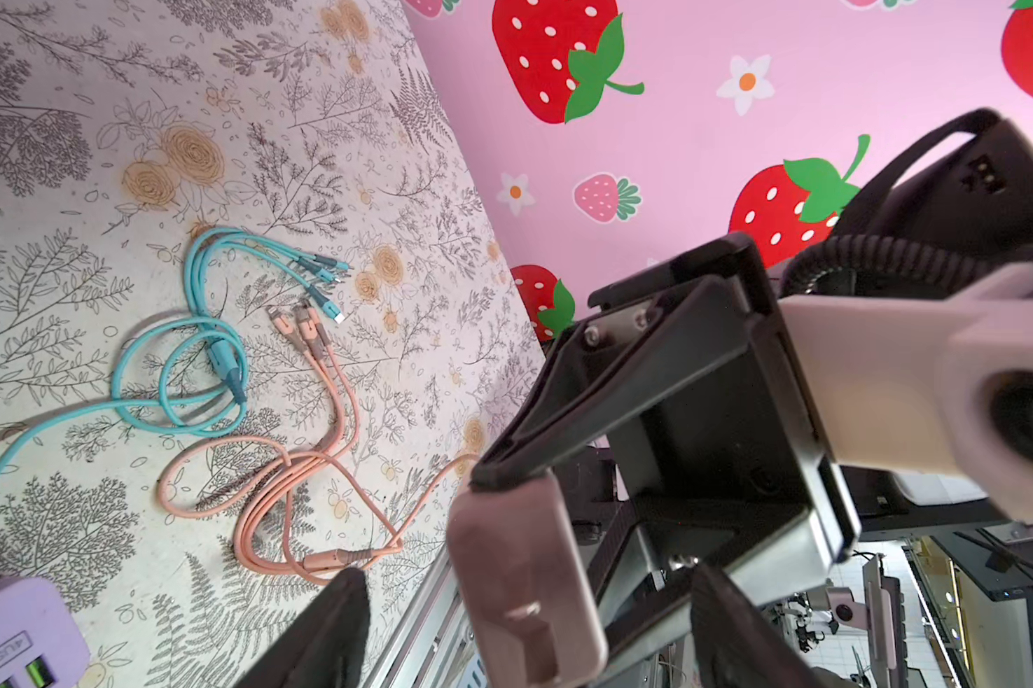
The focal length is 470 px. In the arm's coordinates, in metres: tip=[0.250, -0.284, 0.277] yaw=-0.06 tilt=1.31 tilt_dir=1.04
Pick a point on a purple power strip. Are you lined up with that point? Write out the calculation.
Purple power strip: pixel (13, 640)
Spot straight below the gripper: (524, 583)
Gap right in the picture ≈ -0.009 m
Gap up in the picture ≈ -0.010 m
Picture right, in the arm's axes = (cos(yaw), sin(yaw)) = (cos(-0.06), sin(-0.06)) = (0.998, -0.060)
Picture up, in the arm's axes = (-sin(yaw), cos(yaw)) = (0.060, 0.998)
Move = gap right × picture right + gap up × picture up = -0.009 × (0.998, -0.060) + (-0.010) × (0.060, 0.998) = (-0.010, -0.009) m
Goal = tip + move = (0.250, -0.284) + (-0.010, -0.009) = (0.240, -0.293) m
Distance to move = √((-0.010)² + (-0.009)²) = 0.013 m
Lined up (within 0.02 m)? 0.013 < 0.02, so yes
